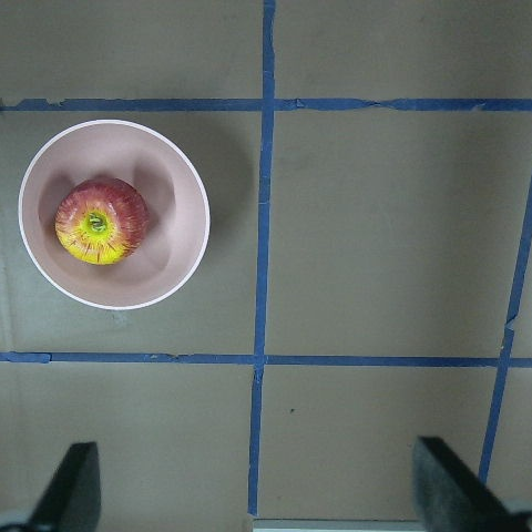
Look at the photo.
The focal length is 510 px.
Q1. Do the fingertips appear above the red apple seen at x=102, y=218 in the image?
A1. No.

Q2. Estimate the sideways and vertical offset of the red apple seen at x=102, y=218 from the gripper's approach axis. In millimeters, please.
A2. Aligning the claw with the red apple seen at x=102, y=218 in the gripper frame takes 100 millimeters to the left and 73 millimeters up.

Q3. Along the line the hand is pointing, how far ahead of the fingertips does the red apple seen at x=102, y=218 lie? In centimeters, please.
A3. About 24.7 centimeters, forward only.

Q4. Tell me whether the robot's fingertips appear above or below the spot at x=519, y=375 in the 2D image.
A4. In the 2D image, the robot's fingertips are below the spot at x=519, y=375.

